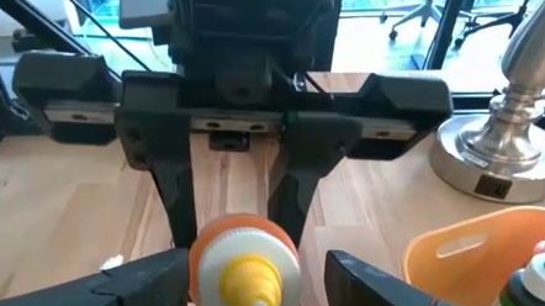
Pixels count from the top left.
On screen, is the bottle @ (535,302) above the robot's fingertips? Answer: No
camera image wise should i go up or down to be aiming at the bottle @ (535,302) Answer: down
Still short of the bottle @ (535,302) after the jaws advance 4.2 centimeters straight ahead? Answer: Yes
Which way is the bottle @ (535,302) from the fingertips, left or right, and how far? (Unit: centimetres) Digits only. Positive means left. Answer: -17.3
